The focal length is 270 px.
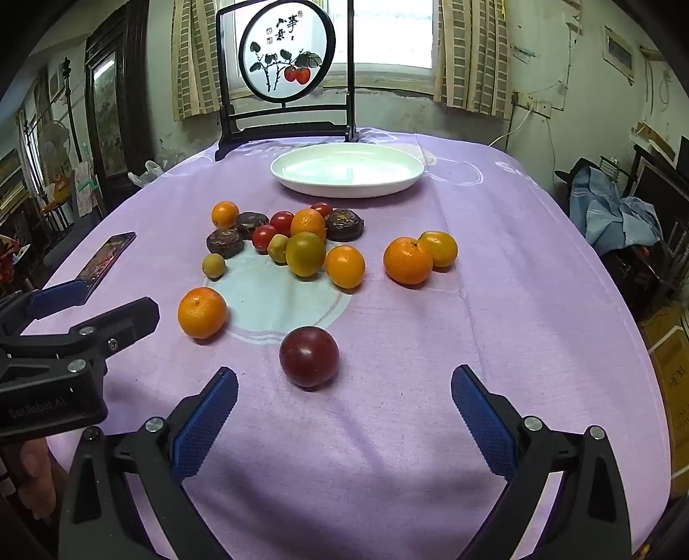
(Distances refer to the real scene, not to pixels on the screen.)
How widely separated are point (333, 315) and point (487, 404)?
15.4 cm

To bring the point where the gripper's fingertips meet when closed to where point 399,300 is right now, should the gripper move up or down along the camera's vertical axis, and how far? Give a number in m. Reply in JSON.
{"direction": "up", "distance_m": 0.030}

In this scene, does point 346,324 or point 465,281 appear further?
point 465,281

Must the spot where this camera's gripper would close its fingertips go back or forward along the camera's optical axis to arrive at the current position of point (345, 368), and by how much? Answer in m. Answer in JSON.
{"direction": "forward", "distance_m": 0.054}

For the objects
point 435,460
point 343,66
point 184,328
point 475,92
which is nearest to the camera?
point 435,460

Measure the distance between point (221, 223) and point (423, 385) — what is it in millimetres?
295

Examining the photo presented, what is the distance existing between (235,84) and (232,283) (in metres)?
1.365

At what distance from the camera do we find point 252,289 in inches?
9.46

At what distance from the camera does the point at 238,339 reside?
0.199m

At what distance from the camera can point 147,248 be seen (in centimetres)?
30.0

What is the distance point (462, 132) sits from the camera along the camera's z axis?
98.4cm

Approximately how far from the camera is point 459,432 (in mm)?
145

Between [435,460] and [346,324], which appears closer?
[435,460]

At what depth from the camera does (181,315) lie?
18.2 cm

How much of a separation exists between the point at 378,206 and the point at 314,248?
0.526 feet

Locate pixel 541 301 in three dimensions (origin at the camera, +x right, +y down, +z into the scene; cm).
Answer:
(20.3, 0.8, 22.1)

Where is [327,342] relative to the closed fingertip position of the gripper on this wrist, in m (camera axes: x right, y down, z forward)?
(-0.012, -0.006, 0.034)

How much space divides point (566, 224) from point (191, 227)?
2.026 feet

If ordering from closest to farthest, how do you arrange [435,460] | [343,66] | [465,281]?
[435,460]
[465,281]
[343,66]

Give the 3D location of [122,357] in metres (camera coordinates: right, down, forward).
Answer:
(-0.210, 0.060, 0.179)

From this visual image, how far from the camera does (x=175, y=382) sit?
0.169m

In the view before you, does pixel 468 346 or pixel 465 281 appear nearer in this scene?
pixel 468 346

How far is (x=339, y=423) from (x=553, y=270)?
0.301 metres

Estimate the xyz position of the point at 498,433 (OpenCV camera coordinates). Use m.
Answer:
(0.049, 0.045, 0.066)

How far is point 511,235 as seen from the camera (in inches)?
11.82

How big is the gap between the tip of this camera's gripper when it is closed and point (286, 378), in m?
0.068

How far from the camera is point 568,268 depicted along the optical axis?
258mm
